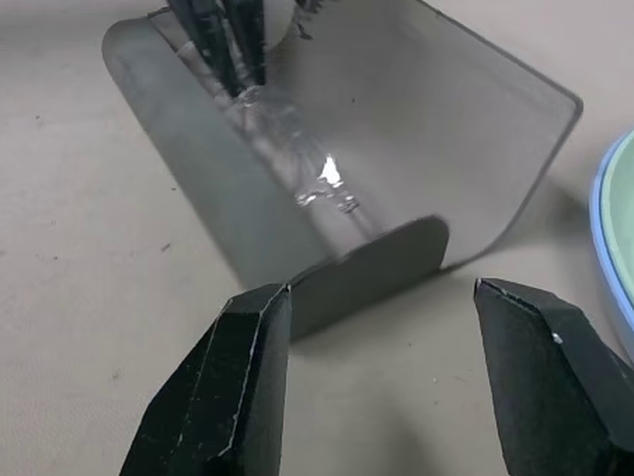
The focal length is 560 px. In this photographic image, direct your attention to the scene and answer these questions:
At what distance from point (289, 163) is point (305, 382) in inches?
3.29

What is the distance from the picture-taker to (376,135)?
0.678 feet

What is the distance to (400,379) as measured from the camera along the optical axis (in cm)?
14.4

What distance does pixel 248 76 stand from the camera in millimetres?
193

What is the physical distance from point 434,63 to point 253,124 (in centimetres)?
6.9

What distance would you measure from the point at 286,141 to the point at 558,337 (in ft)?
0.479

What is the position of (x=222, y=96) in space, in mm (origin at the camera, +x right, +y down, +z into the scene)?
(-34, -51, 202)

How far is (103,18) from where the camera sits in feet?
0.864

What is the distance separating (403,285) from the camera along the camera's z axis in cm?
16.2

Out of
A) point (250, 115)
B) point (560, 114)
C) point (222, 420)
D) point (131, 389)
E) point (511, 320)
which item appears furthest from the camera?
point (250, 115)

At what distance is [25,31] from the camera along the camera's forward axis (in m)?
0.248

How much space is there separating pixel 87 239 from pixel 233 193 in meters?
0.048

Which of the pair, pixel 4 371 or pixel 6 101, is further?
pixel 6 101

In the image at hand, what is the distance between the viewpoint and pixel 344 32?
229 mm

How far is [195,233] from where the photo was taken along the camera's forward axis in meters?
0.177

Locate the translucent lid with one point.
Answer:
[425,131]

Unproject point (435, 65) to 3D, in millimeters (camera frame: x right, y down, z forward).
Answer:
(43, -62, 199)

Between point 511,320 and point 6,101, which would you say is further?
point 6,101
